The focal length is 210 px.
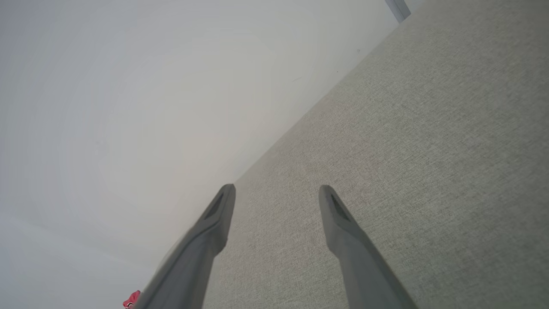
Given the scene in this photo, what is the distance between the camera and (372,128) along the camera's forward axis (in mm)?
226

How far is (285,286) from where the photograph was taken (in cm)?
20.0

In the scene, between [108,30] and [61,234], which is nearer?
[108,30]

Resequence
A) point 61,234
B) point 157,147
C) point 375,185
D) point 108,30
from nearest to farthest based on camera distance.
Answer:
point 375,185 < point 108,30 < point 157,147 < point 61,234

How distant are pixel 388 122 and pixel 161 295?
225 mm

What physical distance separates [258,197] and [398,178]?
8.06 inches

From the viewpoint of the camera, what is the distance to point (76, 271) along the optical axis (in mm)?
780

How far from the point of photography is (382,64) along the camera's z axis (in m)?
0.290

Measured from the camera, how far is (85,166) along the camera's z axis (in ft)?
2.036

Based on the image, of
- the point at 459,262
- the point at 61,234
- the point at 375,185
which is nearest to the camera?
the point at 459,262

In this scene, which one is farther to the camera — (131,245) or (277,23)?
(131,245)

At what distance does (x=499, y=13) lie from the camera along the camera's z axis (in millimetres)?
188

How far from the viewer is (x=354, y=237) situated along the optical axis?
0.076m

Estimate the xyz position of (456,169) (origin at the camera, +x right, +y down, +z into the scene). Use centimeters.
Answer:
(12.6, 1.1, 14.3)

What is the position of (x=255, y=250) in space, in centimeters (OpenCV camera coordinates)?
(-2.3, 12.0, 26.1)

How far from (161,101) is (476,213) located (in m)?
0.606

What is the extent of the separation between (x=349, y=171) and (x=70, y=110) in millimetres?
692

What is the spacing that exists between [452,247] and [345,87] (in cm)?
26.4

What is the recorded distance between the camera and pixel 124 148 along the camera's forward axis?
0.599 meters

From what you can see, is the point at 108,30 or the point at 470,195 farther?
the point at 108,30

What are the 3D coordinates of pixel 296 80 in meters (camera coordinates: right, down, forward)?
(0.058, -0.185, 0.538)

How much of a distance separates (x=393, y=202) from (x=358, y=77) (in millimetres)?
226

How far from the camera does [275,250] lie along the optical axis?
23.6cm
